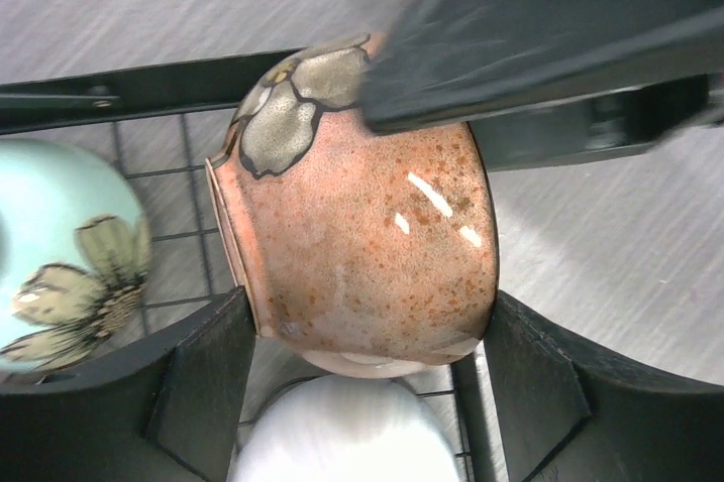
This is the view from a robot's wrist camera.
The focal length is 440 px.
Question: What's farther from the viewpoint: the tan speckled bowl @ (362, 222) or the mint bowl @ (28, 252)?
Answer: The mint bowl

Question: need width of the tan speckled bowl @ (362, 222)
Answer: 7.3 cm

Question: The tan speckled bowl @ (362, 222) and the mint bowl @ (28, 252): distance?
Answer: 15.4 cm

